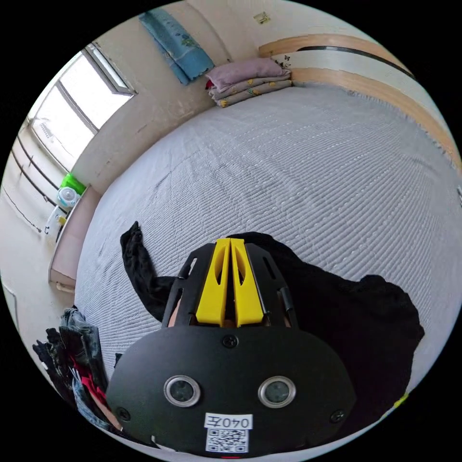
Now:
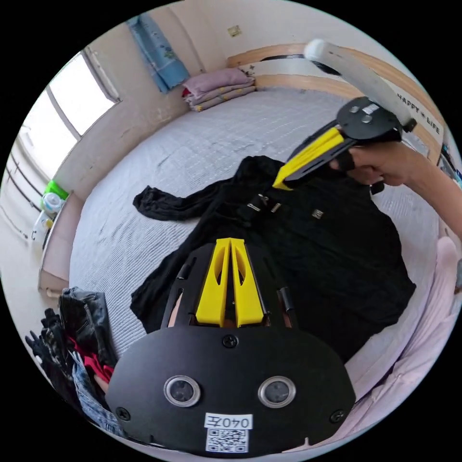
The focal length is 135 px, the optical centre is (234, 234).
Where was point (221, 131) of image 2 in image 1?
[238, 143]
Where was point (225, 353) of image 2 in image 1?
on the gripper
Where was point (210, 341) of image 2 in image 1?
on the gripper
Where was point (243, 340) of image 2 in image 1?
on the gripper
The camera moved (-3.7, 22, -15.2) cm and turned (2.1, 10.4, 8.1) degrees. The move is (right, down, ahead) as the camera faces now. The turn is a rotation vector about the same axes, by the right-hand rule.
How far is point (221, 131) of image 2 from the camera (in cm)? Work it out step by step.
In image 1: (238, 143)
Lens distortion: too large to triangulate
Estimated depth: about 55.4 cm
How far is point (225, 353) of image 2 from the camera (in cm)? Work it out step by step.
In image 1: it moves with the camera, so can't triangulate
Estimated depth: about 4.1 cm
